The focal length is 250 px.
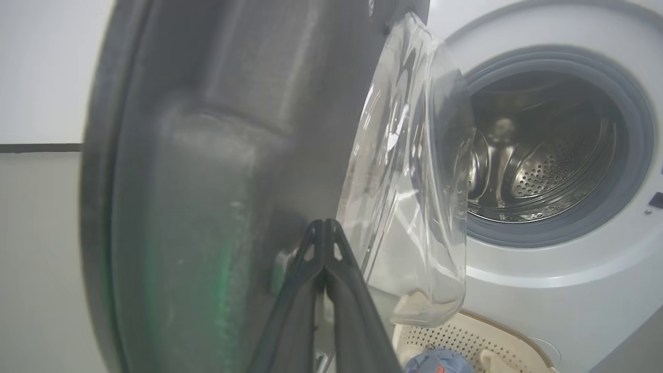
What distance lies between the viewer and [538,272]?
46.3cm

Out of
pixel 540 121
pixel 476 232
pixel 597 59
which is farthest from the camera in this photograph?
pixel 476 232

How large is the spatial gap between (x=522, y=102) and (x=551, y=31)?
0.105m

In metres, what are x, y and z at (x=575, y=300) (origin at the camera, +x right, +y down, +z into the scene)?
(0.433, 0.213, 0.436)

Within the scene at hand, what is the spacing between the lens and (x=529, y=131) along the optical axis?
16.54 inches

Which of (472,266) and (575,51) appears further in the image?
(472,266)

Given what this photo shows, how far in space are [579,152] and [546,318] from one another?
0.320 m

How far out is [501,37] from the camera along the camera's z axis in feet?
1.184

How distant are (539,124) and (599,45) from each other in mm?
126

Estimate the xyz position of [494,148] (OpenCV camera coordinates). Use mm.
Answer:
(294, -57, 458)

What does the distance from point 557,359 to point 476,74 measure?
1.916 ft

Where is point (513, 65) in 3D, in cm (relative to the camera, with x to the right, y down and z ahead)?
(27.0, -17.1, 37.3)

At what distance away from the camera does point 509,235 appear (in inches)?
18.41

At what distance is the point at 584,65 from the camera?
0.334m

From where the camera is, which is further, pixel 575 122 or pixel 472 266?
pixel 472 266

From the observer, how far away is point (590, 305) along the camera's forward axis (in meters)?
0.428

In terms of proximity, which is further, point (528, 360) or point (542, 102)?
point (528, 360)

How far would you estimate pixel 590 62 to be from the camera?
1.084 feet

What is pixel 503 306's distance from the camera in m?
0.504

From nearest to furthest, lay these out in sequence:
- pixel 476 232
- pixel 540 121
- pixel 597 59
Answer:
1. pixel 597 59
2. pixel 540 121
3. pixel 476 232

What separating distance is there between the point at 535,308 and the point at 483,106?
396 mm

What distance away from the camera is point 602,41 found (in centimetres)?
31.5

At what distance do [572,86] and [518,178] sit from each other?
16.8 cm
